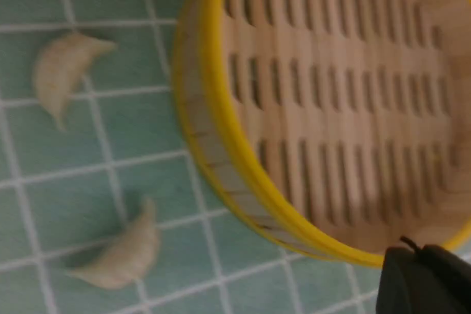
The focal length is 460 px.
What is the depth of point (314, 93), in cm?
30.8
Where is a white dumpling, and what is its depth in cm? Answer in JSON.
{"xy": [125, 262], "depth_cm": 26.7}
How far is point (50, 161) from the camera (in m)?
0.26
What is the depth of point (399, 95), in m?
0.34
